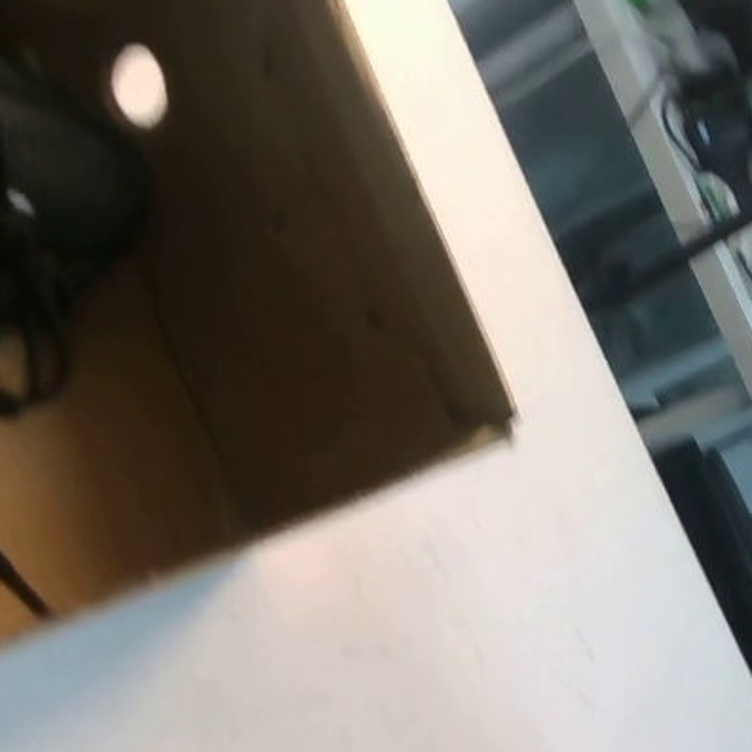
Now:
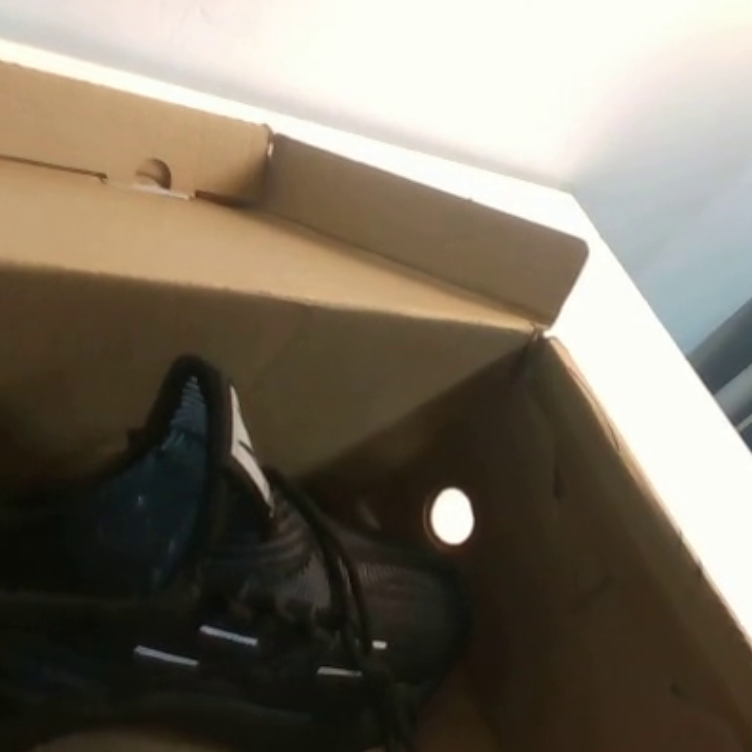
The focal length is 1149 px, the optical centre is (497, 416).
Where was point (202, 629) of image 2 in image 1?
out of view
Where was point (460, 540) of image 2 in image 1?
[149, 121]
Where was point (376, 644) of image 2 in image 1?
[16, 199]
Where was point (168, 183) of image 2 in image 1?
out of view
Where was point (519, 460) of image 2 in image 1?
[228, 26]
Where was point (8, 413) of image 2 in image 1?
out of view
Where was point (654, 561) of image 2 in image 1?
[370, 165]
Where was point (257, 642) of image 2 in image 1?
out of view
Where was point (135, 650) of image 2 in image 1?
out of view
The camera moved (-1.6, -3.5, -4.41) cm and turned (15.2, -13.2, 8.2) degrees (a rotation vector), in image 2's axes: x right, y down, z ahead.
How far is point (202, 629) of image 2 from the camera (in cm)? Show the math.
Same point in image 1: out of view, so can't triangulate
Estimated depth ≈ 32.8 cm
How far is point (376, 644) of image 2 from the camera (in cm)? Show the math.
Same point in image 1: (16, 199)
Lens distortion: small
Without the rotation = (16, 199) rotated by (-15.2, 13.2, -8.2) degrees = (305, 558)
Shift in y = 558 - 644 = -86 px
Pixels from centre = 558 - 416 = 142 px
Depth = (focal length * move down - pixels from centre * move ahead) / shift = (1149 * (-3.5) - 142 * (-4.41)) / (-86) = (-4021.5 - (-626.22)) / (-86) = -3395.28 / (-86) = 39.5 cm
